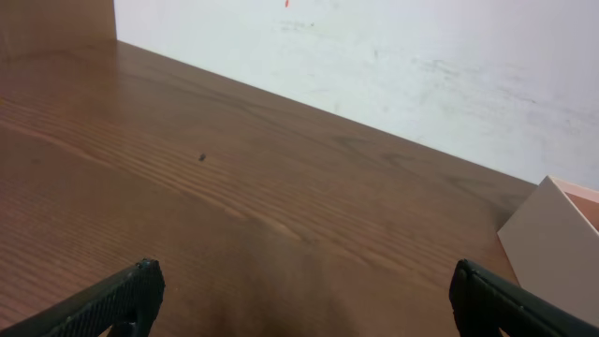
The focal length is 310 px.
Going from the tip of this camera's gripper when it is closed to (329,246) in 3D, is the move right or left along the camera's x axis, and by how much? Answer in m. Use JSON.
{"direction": "right", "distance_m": 0.031}

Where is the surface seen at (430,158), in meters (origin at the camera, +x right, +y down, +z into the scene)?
(0.240, -0.019, 0.565)

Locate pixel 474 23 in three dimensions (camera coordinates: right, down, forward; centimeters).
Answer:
(27.7, -23.2, 48.2)

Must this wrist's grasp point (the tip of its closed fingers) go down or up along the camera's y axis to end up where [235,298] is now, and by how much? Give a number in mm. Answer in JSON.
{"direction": "down", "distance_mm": 74}

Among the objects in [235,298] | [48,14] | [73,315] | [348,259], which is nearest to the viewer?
[73,315]

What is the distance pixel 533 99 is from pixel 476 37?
0.15m

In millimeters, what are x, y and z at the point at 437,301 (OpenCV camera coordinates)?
(135, 132, 300)

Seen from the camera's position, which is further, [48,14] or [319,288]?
[48,14]

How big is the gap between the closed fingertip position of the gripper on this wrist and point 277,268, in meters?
0.20

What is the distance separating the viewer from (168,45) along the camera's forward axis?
0.65m

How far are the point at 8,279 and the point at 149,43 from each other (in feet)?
1.92

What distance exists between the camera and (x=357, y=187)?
0.43 m

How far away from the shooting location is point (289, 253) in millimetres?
305

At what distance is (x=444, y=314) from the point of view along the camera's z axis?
0.951 feet

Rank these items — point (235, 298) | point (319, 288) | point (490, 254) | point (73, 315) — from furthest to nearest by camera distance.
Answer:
point (490, 254) > point (319, 288) > point (235, 298) > point (73, 315)

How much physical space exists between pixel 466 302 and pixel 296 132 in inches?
17.75

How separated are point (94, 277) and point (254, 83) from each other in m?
0.49

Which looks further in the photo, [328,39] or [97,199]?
[328,39]

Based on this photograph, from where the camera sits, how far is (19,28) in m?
0.49

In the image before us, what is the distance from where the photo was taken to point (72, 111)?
0.41 meters

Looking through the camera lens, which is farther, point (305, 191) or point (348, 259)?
point (305, 191)

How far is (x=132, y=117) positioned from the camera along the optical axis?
1.421ft

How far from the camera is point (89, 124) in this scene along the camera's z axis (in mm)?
393

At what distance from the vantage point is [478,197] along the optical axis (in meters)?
0.49

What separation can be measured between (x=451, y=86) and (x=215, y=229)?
0.47 metres

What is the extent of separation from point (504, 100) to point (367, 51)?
0.832 ft

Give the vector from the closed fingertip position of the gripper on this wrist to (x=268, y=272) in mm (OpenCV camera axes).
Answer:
(-31, 62, 185)
